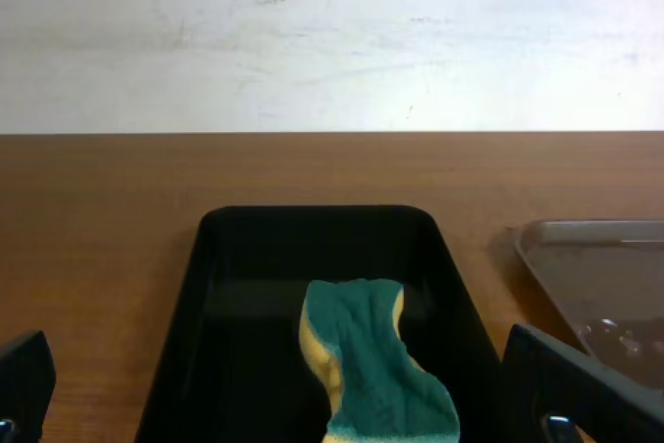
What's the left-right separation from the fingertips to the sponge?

Something like 5.6 cm to the right.

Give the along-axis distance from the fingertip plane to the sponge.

Estimated 9.1 cm.

